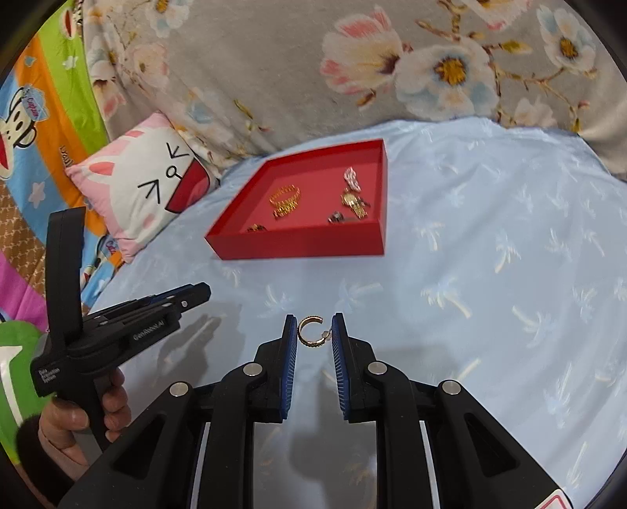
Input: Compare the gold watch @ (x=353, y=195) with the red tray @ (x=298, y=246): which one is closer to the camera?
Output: The red tray
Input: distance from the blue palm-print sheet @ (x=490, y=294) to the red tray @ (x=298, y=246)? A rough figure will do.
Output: 22 cm
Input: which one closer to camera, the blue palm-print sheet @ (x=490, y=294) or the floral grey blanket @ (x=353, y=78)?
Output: The blue palm-print sheet
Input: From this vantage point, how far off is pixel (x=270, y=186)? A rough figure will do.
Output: 48 cm
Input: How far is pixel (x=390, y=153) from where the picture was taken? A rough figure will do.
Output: 40 cm
